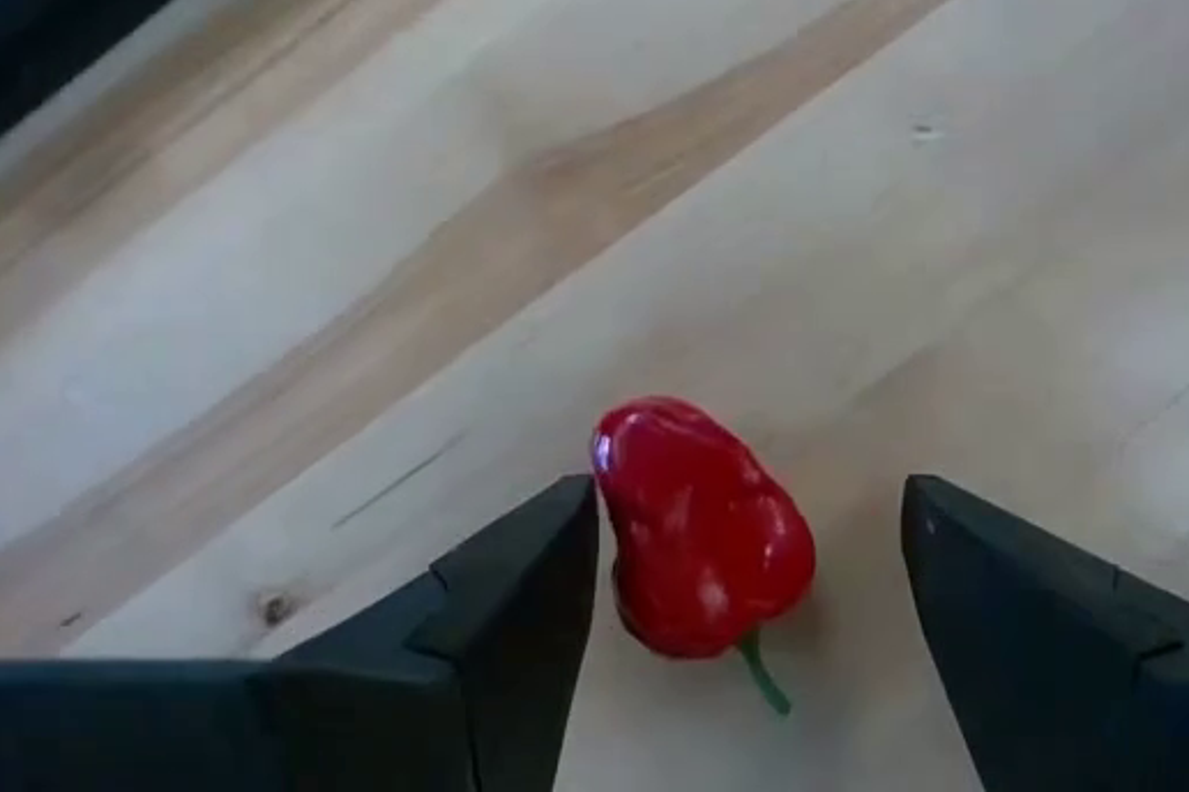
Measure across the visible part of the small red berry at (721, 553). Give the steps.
True size ≈ 2.6 cm
Opposite edges: (615, 571), (812, 538)
Apparent size = sqrt((812 - 615)^2 + (571 - 538)^2) = 200 px
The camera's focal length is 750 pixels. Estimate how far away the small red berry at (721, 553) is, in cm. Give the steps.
Distance = focal length * true size / apparent size = 750 * 2.6 / 200 = 9.8 cm
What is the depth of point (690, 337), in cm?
11.4
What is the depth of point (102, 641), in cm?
12.2
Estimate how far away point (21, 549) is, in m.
0.126
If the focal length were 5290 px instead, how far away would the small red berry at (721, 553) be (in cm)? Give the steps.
Distance = focal length * true size / apparent size = 5290 * 2.6 / 200 = 68.8 cm
